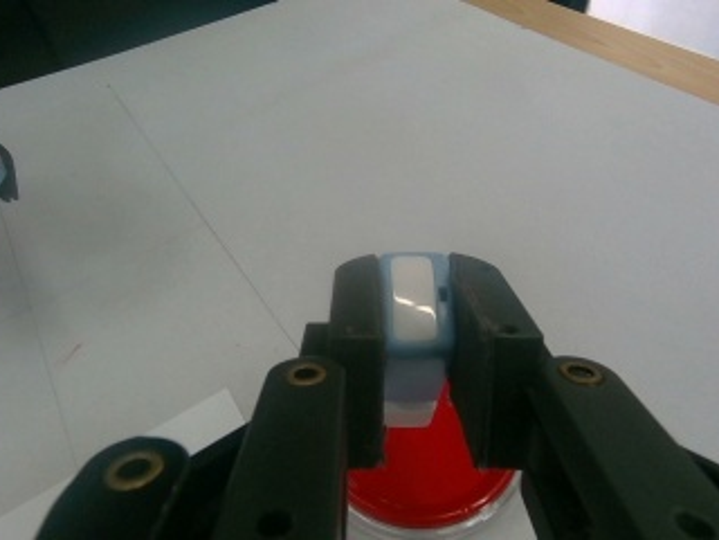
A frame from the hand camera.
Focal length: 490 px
Which of the two, the surface at (x=650, y=376) or the surface at (x=82, y=316), is further from the camera? -> the surface at (x=82, y=316)
dist the surface at (x=82, y=316) to the surface at (x=140, y=129)? Roughly is fine. -> ~156 mm
Which object has the greater depth, the surface at (x=340, y=365) or the surface at (x=540, y=104)? -> the surface at (x=540, y=104)
Which of the two, the surface at (x=140, y=129) or the surface at (x=277, y=334), is further from the camera? -> the surface at (x=140, y=129)
70 mm: is the surface at (x=421, y=262) farther than that from the camera? -> yes
how far is it the surface at (x=421, y=262) to the surface at (x=277, y=334)
Roughly is fine. -> ~130 mm
